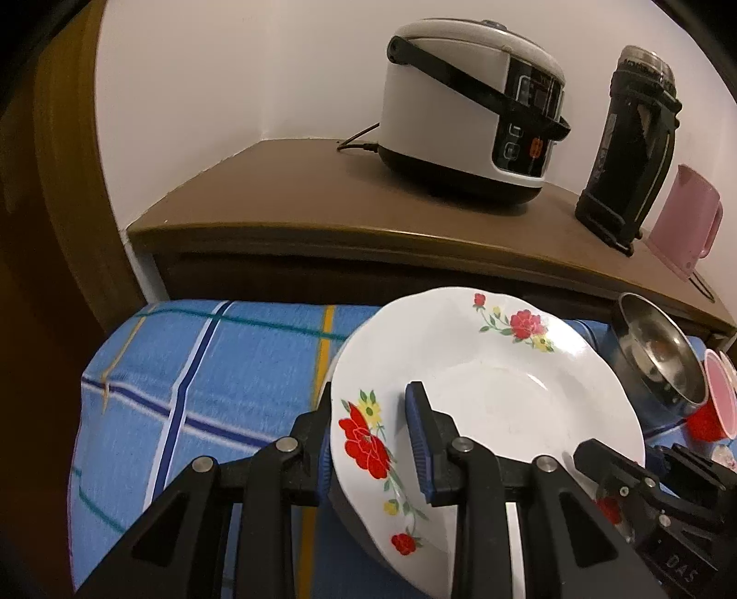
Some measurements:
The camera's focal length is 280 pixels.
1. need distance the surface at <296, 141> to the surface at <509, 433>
Measured point to point, the surface at <296, 141> and the surface at <509, 433> are 557 millimeters apart.
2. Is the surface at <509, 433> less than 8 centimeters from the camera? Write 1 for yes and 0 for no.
0
